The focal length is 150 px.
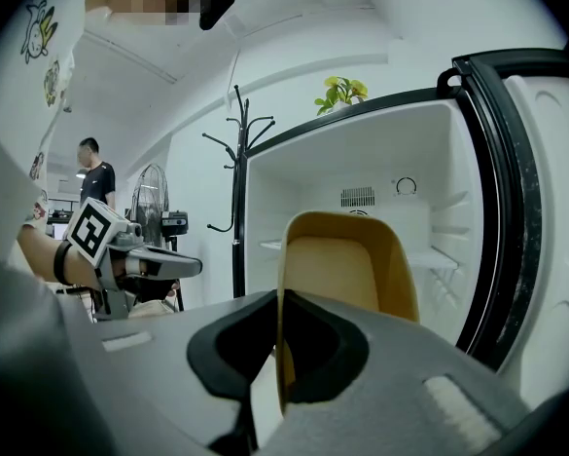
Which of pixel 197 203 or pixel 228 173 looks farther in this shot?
pixel 197 203

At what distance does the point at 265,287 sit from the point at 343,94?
18.91 inches

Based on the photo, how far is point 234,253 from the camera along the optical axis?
665mm

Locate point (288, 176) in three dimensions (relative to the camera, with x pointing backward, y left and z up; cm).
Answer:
(-37.9, -1.1, 13.7)

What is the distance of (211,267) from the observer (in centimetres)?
102.1

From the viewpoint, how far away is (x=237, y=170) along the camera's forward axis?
2.092 ft

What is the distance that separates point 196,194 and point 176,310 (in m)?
1.321

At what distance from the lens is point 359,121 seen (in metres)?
0.158

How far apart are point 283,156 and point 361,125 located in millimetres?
160

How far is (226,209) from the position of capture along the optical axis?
0.938 meters

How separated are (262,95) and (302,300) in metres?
1.287

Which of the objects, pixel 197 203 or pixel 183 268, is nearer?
pixel 183 268

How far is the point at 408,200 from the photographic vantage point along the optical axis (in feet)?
0.891

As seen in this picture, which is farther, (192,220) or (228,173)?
(192,220)

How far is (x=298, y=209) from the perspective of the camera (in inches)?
17.48

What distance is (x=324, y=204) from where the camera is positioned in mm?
410

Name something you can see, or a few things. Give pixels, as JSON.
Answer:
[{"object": "container", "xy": [345, 267]}]

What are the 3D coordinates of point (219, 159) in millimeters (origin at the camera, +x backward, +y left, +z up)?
(-969, 485, 506)
